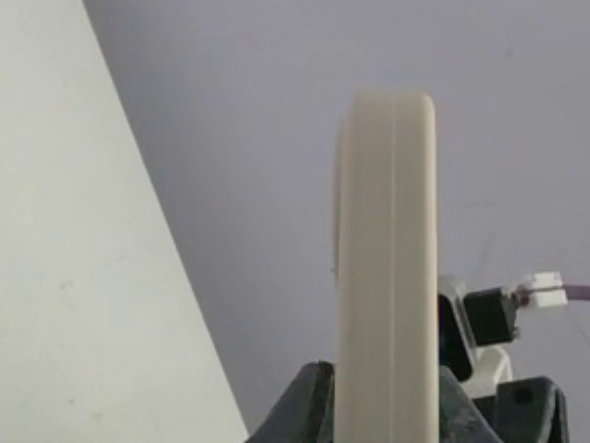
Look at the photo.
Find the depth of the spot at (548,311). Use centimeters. 75.6 centimeters
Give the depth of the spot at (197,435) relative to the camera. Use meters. 0.709 meters
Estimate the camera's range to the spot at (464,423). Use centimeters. 10.9 centimeters
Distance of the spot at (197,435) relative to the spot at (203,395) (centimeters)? 4.4 centimeters
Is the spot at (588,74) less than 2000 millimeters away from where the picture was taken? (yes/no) yes
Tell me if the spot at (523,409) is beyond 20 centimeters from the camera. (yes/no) yes
